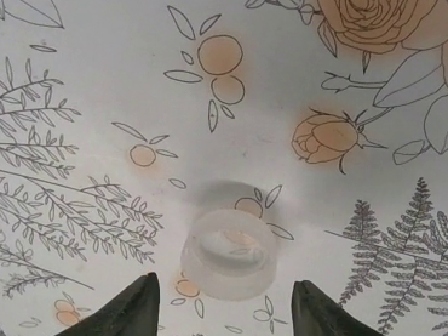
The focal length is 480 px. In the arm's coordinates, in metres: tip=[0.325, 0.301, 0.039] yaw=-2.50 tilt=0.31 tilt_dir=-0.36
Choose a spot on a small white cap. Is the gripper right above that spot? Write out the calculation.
Small white cap: pixel (228, 254)
Spot straight below the gripper: (237, 238)
Offset right in the image ≈ -0.003 m
Offset up in the image ≈ -0.008 m
Image right, in the arm's axes = (cos(yaw), sin(yaw)) = (cos(-2.50), sin(-2.50)) = (-0.801, -0.598)
Image up, in the arm's axes = (-sin(yaw), cos(yaw)) = (0.598, -0.801)
Move = offset right × image right + offset up × image up = -0.003 × (-0.801, -0.598) + (-0.008) × (0.598, -0.801) = (-0.002, 0.008) m
Target = tip + move = (0.325, 0.301) + (-0.002, 0.008) = (0.323, 0.309) m
Length of the move = √((-0.002)² + 0.008²) = 0.008 m
Lined up (within 0.02 m)? 0.008 < 0.02, so yes
